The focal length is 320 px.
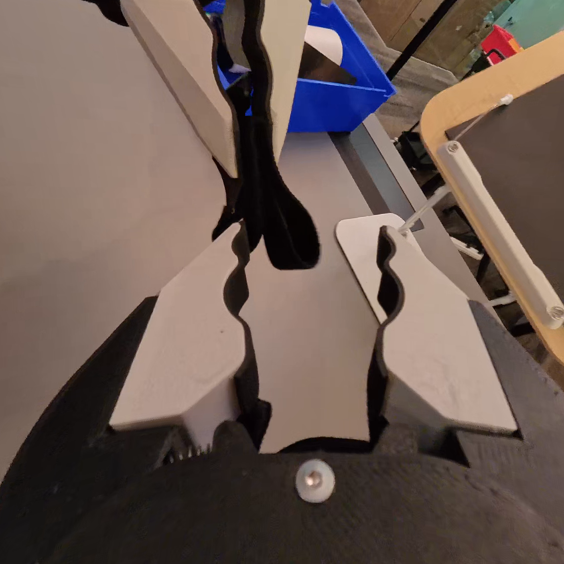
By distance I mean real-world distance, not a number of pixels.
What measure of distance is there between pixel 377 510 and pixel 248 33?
0.148 metres

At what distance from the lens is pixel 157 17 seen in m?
0.100

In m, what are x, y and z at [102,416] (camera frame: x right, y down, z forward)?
(-0.033, 0.025, 0.068)

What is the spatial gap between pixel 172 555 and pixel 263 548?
12 mm

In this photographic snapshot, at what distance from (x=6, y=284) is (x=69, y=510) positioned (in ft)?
0.865

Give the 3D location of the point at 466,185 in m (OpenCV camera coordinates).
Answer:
(0.192, -0.101, 0.305)

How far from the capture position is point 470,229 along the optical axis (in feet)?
6.632

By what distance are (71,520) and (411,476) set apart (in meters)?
0.052

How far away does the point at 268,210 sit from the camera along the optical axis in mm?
146

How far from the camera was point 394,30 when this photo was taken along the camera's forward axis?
2661 mm

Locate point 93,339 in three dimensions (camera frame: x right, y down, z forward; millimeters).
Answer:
(-141, 41, 269)

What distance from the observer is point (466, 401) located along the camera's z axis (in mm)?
63

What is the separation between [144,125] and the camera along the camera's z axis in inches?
14.55

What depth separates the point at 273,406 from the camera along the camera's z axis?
31.0 centimetres

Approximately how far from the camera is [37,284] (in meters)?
0.267

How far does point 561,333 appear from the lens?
0.283 meters
